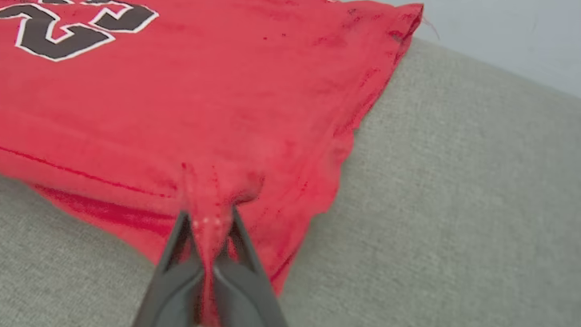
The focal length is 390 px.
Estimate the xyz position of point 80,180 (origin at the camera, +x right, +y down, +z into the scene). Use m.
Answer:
(-0.079, 0.006, 0.136)

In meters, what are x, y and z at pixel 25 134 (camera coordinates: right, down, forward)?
(-0.109, -0.013, 0.145)

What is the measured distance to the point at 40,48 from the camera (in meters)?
0.199

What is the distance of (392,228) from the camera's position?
20.2 cm

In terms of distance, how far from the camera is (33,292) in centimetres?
13.6

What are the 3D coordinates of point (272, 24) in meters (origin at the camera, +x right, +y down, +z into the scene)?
(-0.013, -0.095, 0.279)

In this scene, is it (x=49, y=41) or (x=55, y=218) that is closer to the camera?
(x=55, y=218)

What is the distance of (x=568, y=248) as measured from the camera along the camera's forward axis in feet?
0.738

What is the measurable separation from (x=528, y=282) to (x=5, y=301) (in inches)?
9.18

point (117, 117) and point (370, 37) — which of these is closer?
point (117, 117)

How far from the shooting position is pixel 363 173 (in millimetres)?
220

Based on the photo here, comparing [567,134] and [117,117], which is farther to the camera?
[567,134]

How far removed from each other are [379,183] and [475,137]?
83 millimetres

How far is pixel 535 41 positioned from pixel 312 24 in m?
0.298

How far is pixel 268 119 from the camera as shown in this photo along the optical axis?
0.690 feet

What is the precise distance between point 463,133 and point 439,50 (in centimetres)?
10.1

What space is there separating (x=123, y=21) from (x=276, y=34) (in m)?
0.100

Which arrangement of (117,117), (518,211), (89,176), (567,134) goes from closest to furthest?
(89,176) < (117,117) < (518,211) < (567,134)

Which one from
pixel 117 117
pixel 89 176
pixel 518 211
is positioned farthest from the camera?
pixel 518 211

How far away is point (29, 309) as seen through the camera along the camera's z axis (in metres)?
0.133

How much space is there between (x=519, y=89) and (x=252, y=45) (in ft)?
0.656

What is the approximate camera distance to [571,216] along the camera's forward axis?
241mm

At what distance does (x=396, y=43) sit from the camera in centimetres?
30.2
